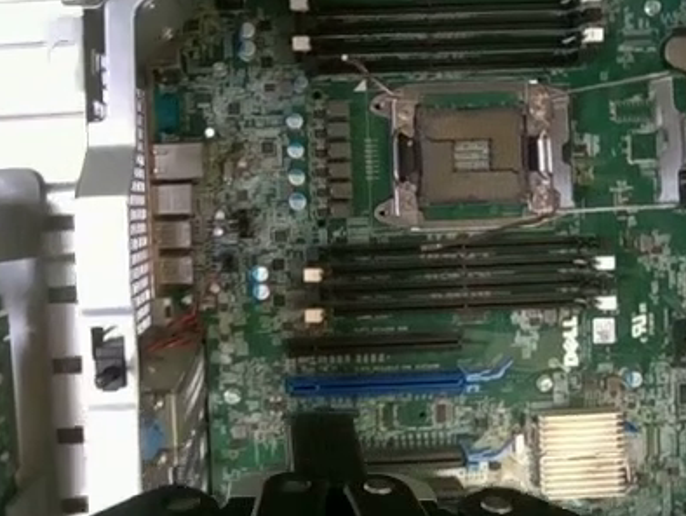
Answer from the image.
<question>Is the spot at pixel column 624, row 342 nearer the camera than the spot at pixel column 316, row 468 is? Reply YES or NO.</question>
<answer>NO</answer>
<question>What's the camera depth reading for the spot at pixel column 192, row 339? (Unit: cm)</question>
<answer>~34.1 centimeters</answer>
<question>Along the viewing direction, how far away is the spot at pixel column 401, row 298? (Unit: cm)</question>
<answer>~36.2 centimeters</answer>
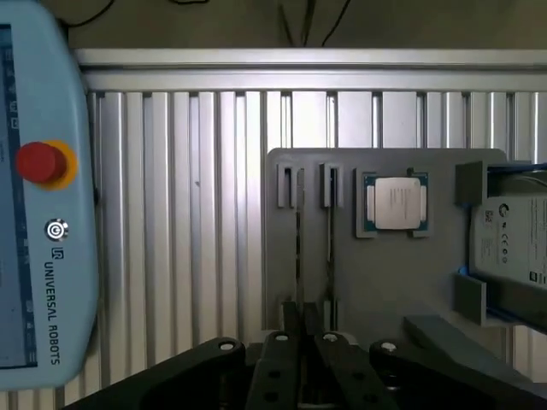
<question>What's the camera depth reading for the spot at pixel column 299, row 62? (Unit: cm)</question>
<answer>~29.0 centimeters</answer>
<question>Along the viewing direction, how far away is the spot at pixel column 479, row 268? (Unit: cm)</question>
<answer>~26.8 centimeters</answer>
